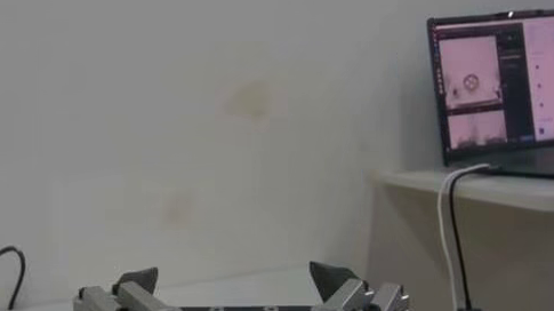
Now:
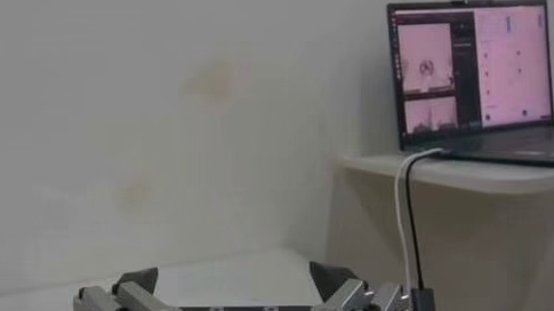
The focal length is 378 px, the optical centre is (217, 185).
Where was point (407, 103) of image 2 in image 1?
[450, 118]
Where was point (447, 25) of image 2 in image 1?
[492, 38]
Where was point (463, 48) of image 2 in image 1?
[511, 60]
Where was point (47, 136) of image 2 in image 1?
[97, 154]
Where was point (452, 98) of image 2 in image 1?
[500, 112]
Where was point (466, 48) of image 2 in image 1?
[515, 60]
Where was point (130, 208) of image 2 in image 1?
[173, 222]
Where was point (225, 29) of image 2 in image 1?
[264, 49]
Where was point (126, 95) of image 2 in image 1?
[170, 115]
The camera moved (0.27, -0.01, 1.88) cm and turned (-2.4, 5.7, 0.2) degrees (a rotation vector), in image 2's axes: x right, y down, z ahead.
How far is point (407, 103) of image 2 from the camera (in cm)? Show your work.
Match in image 1: (450, 118)
Lens distortion: small
Corrected for the turn = (450, 118) rotated by (2.4, -5.7, -0.2) degrees = (402, 105)
Shift in x = 402 - 407 = -5 px, too small to triangulate
Estimated depth ≈ 69.6 cm
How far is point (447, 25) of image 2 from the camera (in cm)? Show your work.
Match in image 1: (492, 38)
Lens distortion: small
Corrected for the turn = (492, 38) rotated by (2.4, -5.7, -0.2) degrees = (442, 29)
Shift in x = 442 - 447 = -5 px, too small to triangulate
Estimated depth ≈ 71.9 cm
